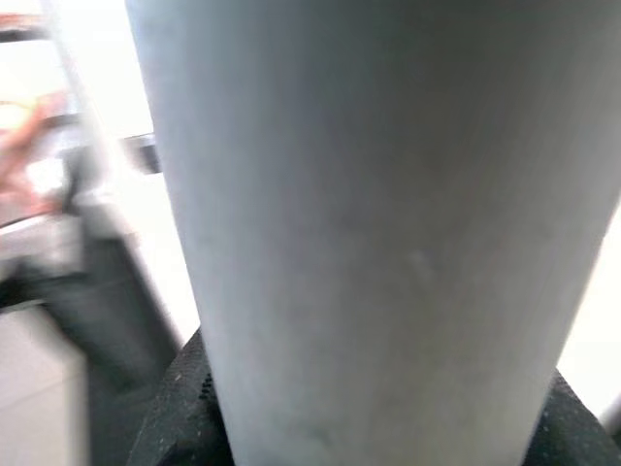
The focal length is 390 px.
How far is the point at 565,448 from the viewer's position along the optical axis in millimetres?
62

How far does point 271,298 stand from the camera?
2.07 inches

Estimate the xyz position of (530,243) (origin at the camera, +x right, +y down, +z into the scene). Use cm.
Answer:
(2.7, 0.2, 4.8)

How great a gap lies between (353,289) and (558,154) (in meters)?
0.028

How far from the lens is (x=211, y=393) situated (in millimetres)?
68

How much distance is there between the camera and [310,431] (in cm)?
6.2

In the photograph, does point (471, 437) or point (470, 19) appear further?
point (471, 437)

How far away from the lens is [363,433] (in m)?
0.061

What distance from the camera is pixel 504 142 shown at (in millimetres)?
42

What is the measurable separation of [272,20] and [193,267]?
0.036 m

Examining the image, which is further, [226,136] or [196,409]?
[196,409]

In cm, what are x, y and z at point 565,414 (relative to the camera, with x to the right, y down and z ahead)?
(4.3, 3.1, 6.6)

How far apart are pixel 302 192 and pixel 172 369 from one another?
0.153 feet

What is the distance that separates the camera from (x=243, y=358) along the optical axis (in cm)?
6.0

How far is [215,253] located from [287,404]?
0.087 feet

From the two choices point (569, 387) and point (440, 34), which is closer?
point (440, 34)

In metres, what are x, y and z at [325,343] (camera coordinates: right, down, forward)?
(0.002, 0.016, 0.054)

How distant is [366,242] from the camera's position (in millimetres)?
46

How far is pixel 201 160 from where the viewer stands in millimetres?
48

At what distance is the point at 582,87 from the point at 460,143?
0.014m
